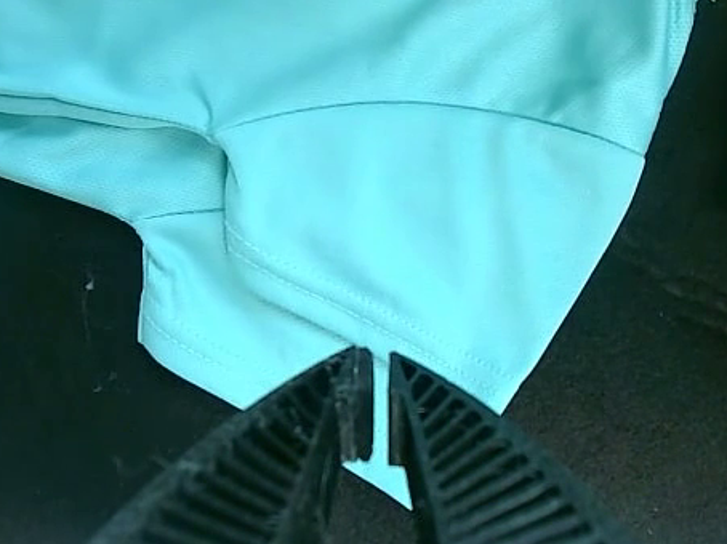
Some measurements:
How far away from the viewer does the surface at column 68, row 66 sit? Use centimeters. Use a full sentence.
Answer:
The estimated depth of the surface at column 68, row 66 from the camera is 22.1 cm.
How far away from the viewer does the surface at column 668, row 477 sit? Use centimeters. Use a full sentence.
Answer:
The estimated depth of the surface at column 668, row 477 from the camera is 25.5 cm.
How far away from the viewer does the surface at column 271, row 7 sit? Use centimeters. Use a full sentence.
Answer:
The estimated depth of the surface at column 271, row 7 from the camera is 22.1 cm.
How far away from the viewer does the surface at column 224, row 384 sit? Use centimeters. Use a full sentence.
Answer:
The estimated depth of the surface at column 224, row 384 from the camera is 23.2 cm.
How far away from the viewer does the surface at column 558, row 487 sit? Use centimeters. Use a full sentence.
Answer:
The estimated depth of the surface at column 558, row 487 from the camera is 9.4 cm.
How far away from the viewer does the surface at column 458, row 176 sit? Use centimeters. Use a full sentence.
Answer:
The estimated depth of the surface at column 458, row 176 from the camera is 22.4 cm.
